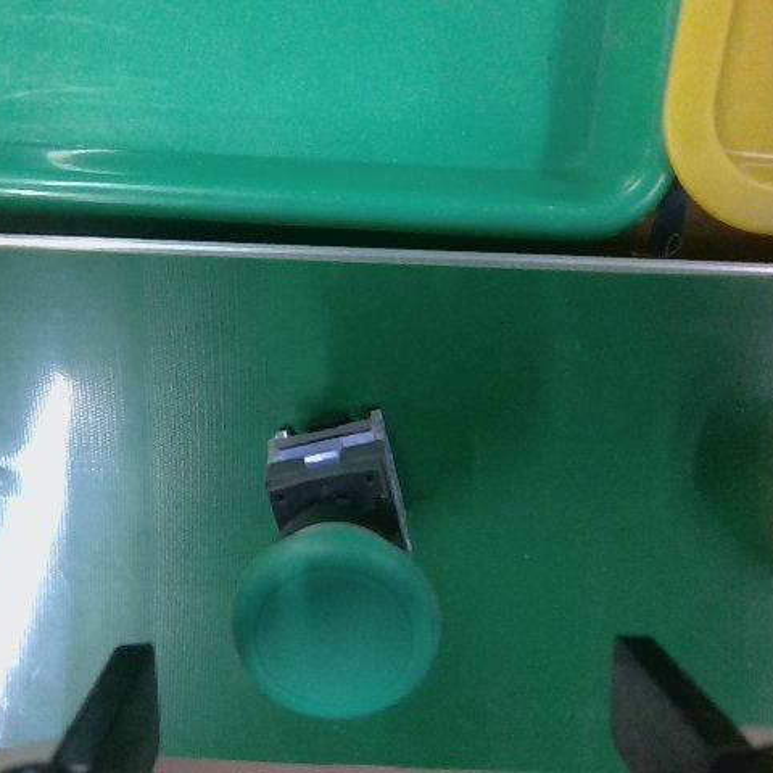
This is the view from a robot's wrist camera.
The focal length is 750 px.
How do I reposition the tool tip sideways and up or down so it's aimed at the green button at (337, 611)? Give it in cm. left 0.9, up 1.6
